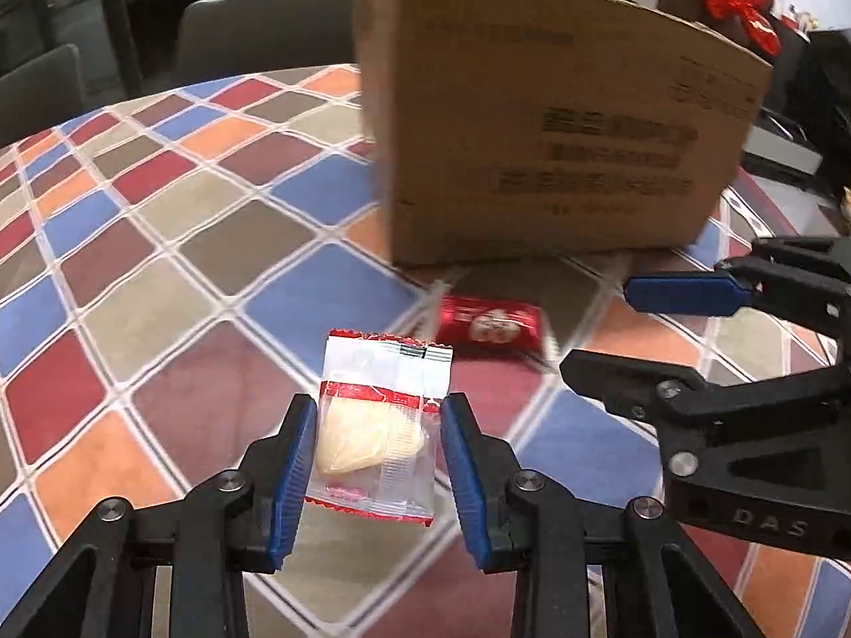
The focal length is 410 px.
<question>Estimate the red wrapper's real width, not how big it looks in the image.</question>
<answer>2.2 centimetres</answer>
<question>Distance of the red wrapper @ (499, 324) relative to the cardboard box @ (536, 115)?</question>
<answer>9.4 centimetres</answer>
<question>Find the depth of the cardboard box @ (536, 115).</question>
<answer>15.1 centimetres</answer>
